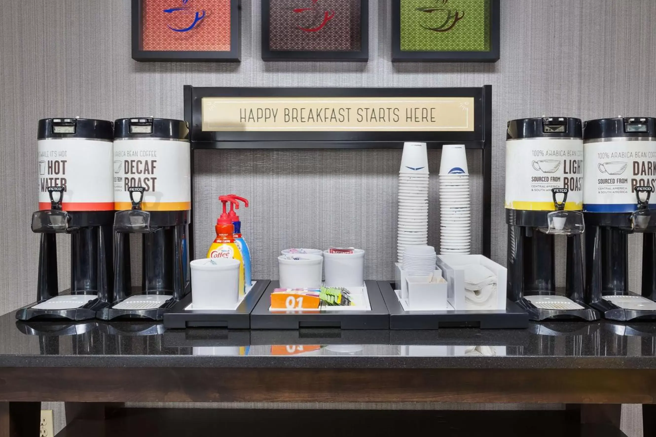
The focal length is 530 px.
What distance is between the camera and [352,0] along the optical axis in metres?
1.52

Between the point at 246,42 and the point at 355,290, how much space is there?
79 centimetres

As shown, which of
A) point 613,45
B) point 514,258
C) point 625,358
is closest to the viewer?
point 625,358

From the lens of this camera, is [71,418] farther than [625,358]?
Yes

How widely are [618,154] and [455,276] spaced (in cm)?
49

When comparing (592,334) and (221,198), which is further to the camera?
(221,198)

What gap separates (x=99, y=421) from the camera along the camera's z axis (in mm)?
1416

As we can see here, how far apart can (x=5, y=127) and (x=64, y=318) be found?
72 centimetres

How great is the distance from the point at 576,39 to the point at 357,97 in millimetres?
666

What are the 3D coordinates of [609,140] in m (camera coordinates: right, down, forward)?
(0.66, -0.18, 1.23)

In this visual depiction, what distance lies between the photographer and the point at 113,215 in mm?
1324

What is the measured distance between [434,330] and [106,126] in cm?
91

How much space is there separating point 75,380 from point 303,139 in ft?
2.75

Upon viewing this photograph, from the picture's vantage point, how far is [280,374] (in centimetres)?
97

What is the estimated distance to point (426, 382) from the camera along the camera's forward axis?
963 mm

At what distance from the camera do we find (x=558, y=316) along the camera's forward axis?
116 centimetres

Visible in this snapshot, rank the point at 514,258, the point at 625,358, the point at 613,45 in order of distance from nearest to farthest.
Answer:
the point at 625,358, the point at 514,258, the point at 613,45

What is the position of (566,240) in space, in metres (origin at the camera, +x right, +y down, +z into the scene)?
(0.69, 0.06, 1.52)

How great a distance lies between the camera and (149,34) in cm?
154

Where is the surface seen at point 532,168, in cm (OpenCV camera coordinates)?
(47, -12, 122)

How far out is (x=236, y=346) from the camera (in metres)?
1.01

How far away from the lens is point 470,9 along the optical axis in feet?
4.99
